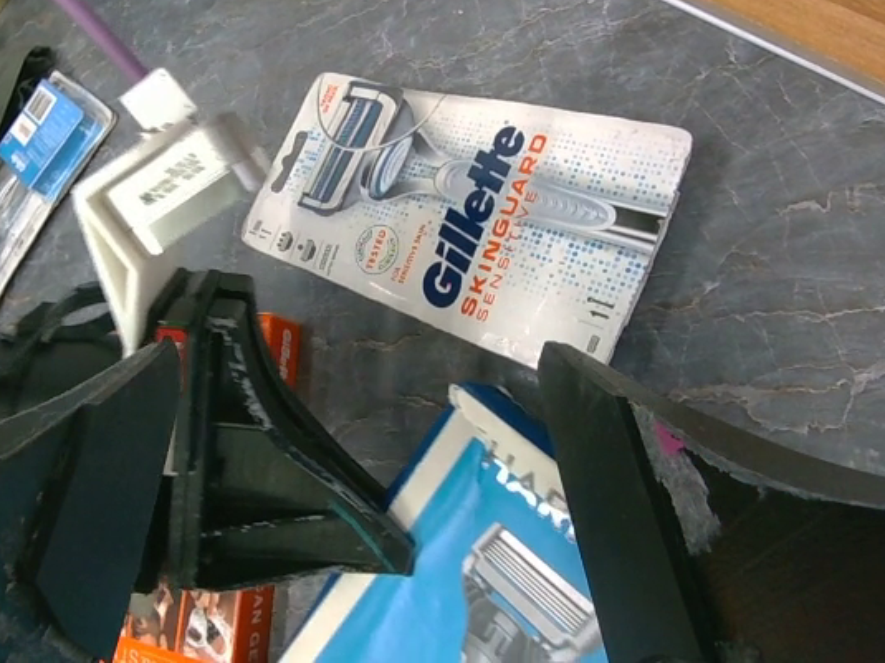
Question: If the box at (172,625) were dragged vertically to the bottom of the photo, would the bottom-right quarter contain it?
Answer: No

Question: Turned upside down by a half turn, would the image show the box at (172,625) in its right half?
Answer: Yes

